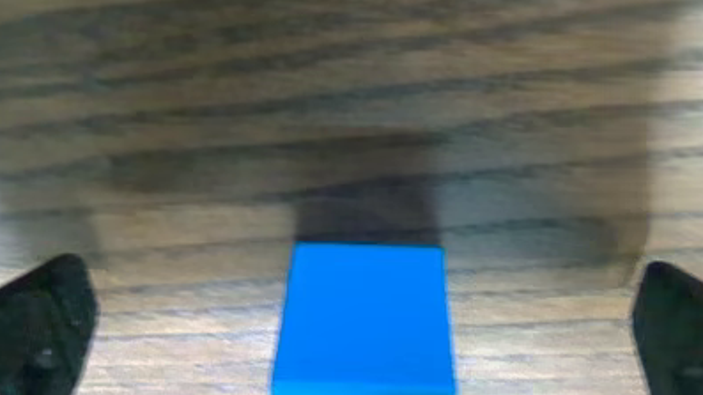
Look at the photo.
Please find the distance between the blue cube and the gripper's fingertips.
1.4 centimetres

